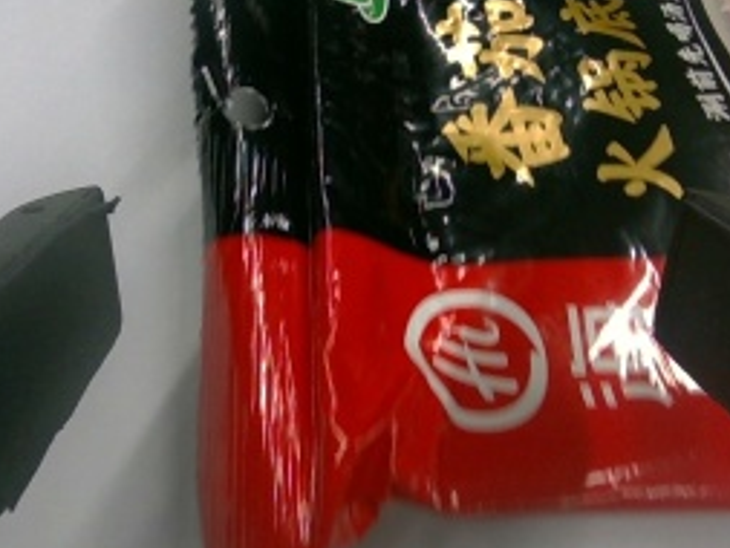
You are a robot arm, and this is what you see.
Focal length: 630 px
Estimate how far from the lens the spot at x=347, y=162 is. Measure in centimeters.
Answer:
12 cm
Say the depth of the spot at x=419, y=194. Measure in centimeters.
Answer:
12 cm
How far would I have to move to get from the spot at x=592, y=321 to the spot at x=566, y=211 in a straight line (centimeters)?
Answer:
2 cm
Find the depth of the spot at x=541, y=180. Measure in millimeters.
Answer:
127 mm
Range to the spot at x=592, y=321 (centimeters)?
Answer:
12 cm
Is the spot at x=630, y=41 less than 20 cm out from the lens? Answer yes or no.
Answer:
yes
